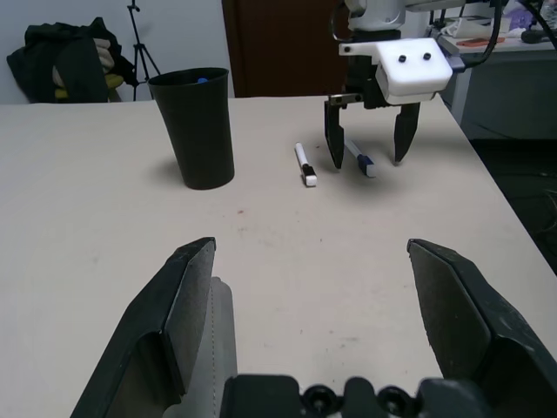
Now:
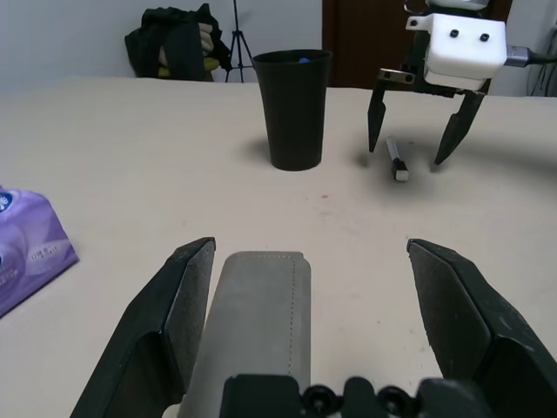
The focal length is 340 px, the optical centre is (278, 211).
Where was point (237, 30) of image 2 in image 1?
[138, 43]
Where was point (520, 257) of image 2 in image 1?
hidden
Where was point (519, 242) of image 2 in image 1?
[417, 230]
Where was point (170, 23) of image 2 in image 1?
[60, 40]
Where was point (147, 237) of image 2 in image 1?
[53, 285]
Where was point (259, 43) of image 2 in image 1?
[164, 56]
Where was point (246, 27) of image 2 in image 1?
[147, 40]
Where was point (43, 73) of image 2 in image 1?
out of view
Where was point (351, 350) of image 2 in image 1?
[279, 365]
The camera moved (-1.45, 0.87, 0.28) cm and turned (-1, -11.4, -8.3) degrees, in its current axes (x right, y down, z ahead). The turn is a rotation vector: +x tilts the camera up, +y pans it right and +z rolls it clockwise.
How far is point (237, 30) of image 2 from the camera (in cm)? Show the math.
Match in image 1: (138, 43)
Lens distortion: small
Corrected for the turn = (138, 43) rotated by (1, 11.4, 8.3) degrees = (235, 32)
Shift in x = 235 - 237 = -2 px, too small to triangulate
Depth by eye ≈ 206.7 cm
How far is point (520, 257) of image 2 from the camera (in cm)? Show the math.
Match in image 1: hidden, so can't triangulate
Depth by eye ≈ 23.8 cm
